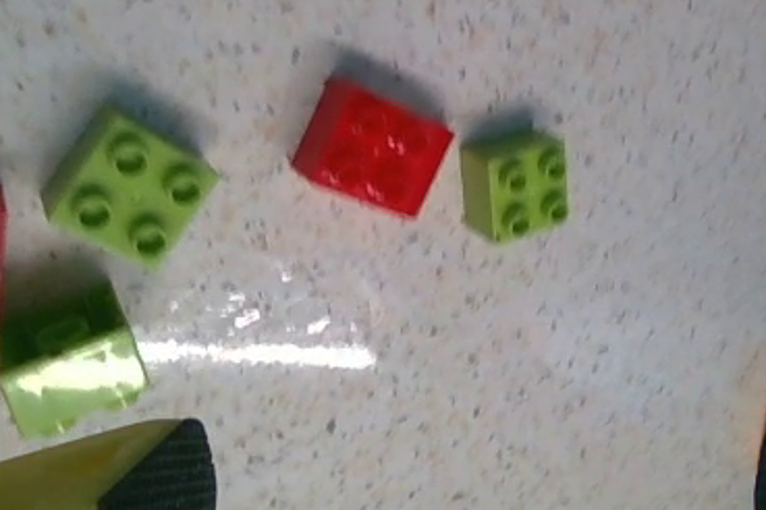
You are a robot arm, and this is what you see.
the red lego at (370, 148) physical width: 4.2 centimeters.
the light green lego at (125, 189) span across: 3.5 centimeters.
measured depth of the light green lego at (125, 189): 20.6 centimeters.
